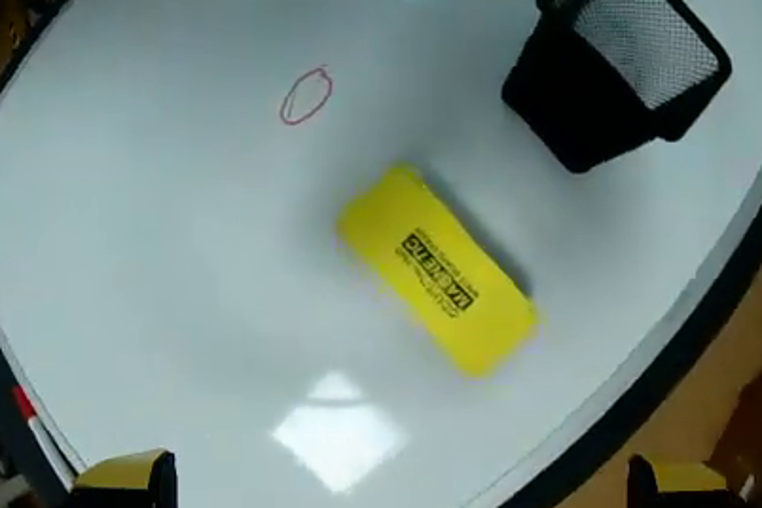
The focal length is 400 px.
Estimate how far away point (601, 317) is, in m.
0.224
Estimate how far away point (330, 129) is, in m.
0.221
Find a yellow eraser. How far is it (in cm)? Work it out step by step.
Pixel: (399, 226)
Edge pixels: (367, 192), (510, 349)
Apparent span = √((510 - 367)² + (349 - 192)²) = 212 px
Real span ≈ 10.9 cm
Distance from the camera = focal length · real span / apparent span = 400 · 10.9 / 212 = 20.6 cm
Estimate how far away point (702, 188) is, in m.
0.217
